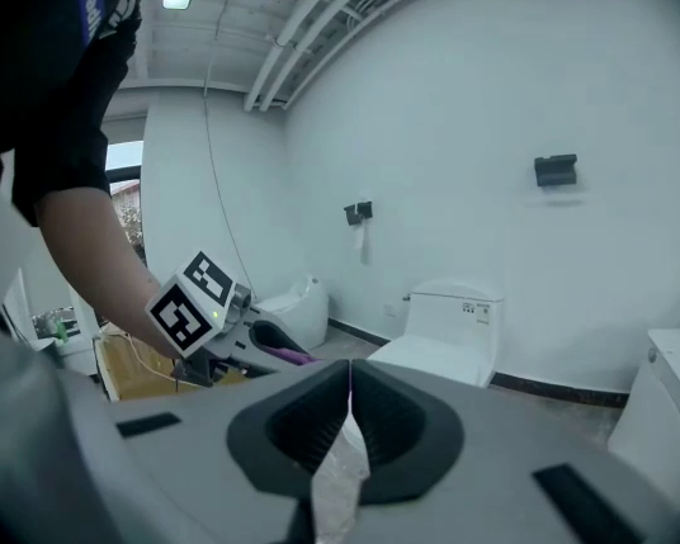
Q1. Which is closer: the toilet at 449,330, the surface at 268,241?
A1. The toilet at 449,330.

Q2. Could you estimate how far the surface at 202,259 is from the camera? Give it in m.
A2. 0.178 m.

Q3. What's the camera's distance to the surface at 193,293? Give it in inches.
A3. 5.6 in.

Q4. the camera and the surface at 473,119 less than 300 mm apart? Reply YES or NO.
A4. NO.

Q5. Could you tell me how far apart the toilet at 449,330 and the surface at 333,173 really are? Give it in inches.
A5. 55.7 in.

